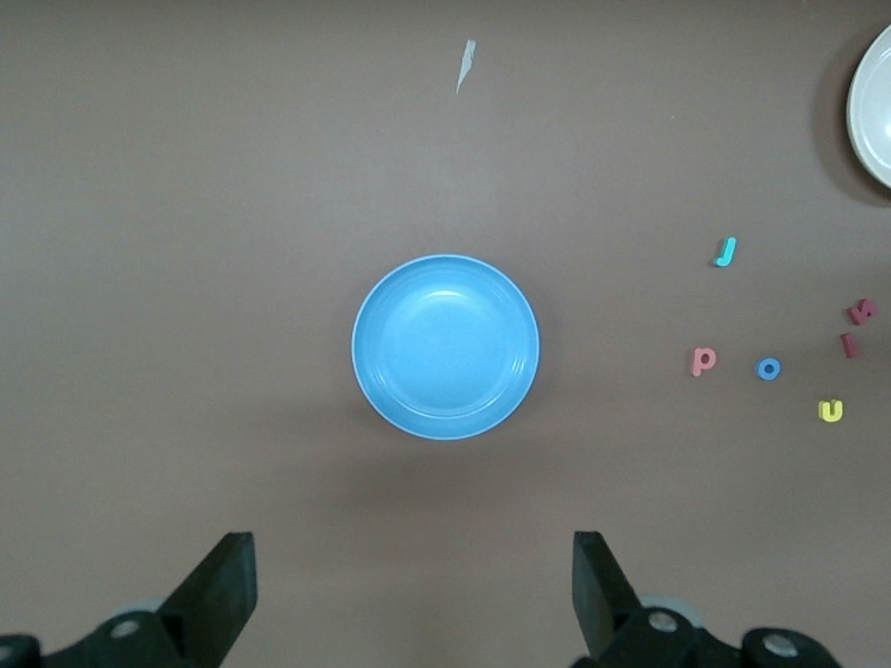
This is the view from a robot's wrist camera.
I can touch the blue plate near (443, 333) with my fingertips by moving 0.003 m to the right, 0.032 m up and 0.425 m forward.
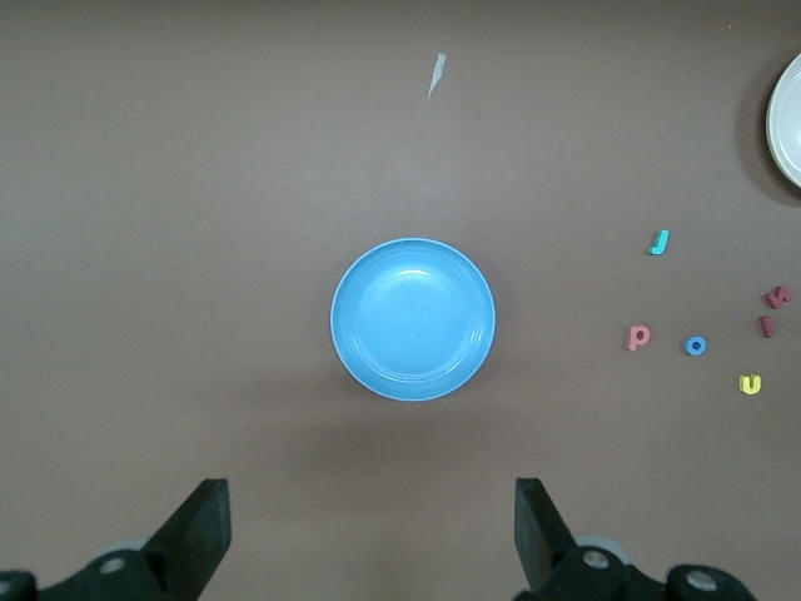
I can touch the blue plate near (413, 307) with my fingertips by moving 0.021 m to the right, 0.022 m up and 0.438 m forward.
